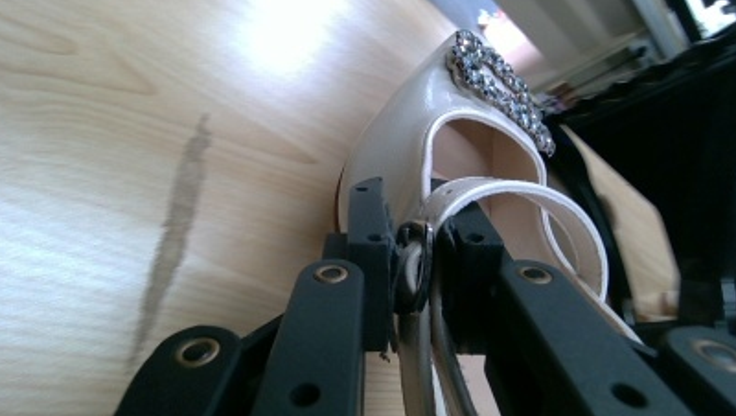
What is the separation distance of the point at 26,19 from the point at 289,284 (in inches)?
4.80

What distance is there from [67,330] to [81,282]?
1.3cm

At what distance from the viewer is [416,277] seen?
0.089 meters

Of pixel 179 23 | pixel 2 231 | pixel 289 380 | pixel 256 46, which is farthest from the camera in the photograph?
pixel 256 46

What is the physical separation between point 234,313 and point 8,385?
0.060 m

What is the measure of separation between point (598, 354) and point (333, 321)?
0.038 meters

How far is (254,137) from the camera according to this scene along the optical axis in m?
0.168

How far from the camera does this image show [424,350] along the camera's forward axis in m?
0.083

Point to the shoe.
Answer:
[403, 144]

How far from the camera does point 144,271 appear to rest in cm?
12.4

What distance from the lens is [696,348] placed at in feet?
0.188

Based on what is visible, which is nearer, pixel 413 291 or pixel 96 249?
pixel 413 291

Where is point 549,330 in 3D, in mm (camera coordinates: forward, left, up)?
(60, -27, -18)

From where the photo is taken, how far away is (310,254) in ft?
0.554

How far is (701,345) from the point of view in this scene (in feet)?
0.191

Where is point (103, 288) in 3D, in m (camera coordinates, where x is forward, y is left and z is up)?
(0.116, 0.077, -0.023)

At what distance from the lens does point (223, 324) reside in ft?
0.445

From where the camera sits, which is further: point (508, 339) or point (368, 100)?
point (368, 100)
